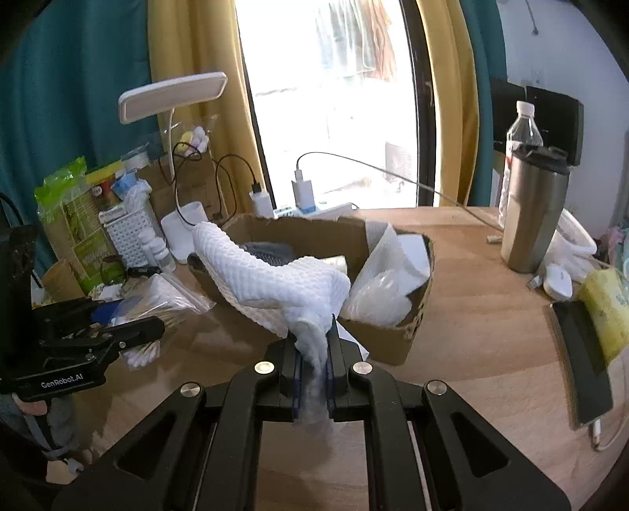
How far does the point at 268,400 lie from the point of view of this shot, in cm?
Its depth is about 6.7 centimetres.
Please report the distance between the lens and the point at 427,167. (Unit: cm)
108.2 centimetres or so.
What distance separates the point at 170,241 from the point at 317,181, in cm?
Estimated: 195.5 centimetres.
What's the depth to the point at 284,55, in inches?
Depth: 51.7 inches.
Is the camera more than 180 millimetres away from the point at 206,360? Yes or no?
Yes
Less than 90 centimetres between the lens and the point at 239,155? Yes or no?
Yes
